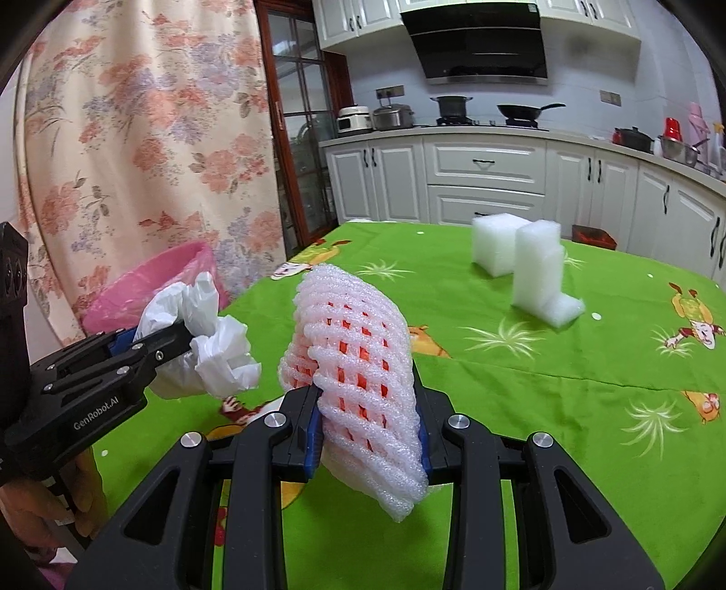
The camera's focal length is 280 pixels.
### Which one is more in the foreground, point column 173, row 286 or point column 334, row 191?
It's point column 173, row 286.

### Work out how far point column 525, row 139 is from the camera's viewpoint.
Looks like 1.149 m.

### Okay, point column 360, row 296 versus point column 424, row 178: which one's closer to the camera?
Point column 360, row 296 is closer.

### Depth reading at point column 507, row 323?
Estimated at 0.243 m.

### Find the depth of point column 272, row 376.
Around 0.239 m.

